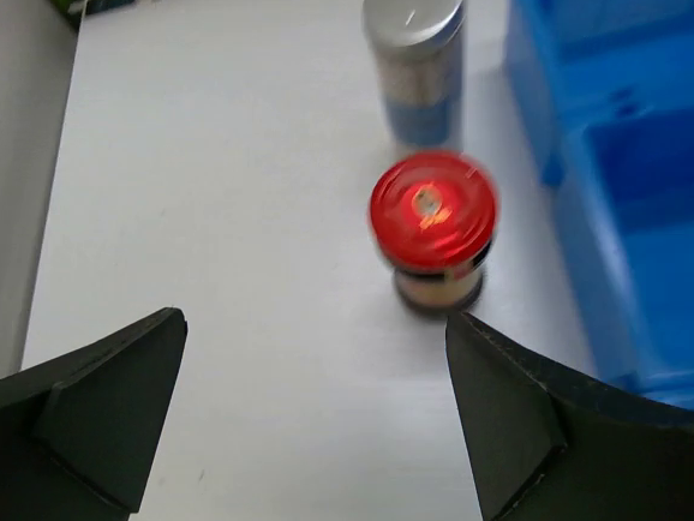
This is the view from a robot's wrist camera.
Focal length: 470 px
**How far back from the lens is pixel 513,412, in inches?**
Approximately 3.7 inches.

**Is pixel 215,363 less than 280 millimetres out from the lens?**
No.

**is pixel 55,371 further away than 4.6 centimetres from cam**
Yes.

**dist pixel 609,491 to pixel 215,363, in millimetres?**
Approximately 356 millimetres.

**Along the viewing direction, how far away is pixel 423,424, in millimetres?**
Approximately 335 millimetres.

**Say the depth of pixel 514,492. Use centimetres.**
Approximately 9.3 centimetres.

